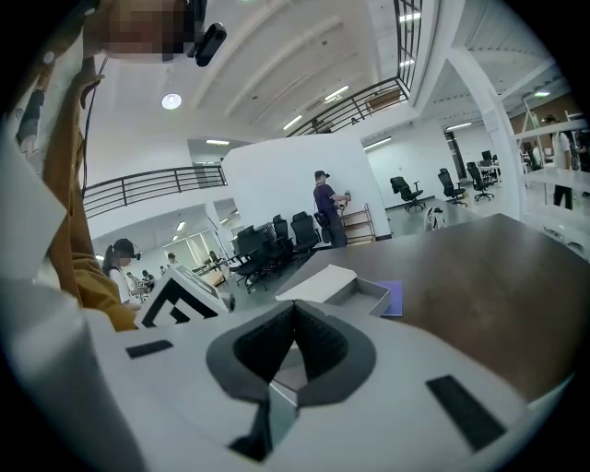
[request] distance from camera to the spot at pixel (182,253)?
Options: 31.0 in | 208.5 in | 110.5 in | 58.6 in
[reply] 208.5 in
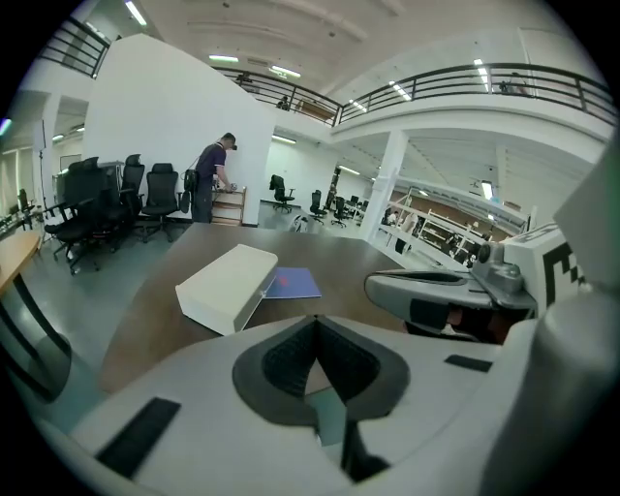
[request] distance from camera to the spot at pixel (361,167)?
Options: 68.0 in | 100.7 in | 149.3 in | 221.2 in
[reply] 221.2 in
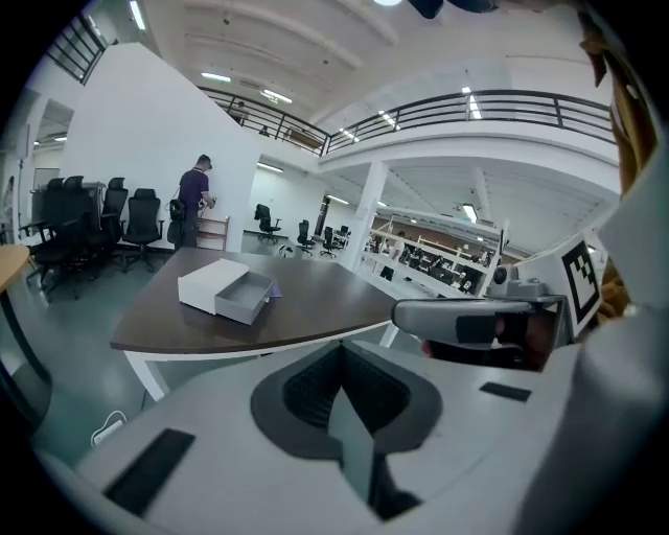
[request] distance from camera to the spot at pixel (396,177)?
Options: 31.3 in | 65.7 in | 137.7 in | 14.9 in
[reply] 137.7 in
